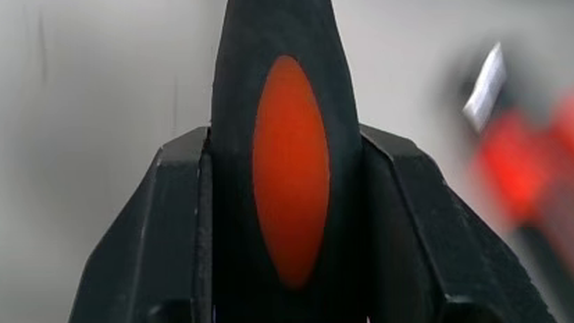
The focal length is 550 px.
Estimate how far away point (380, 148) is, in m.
0.077
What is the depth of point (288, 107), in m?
0.077
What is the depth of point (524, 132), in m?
0.118
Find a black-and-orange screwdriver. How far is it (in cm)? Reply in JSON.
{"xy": [285, 139], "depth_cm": 7.6}
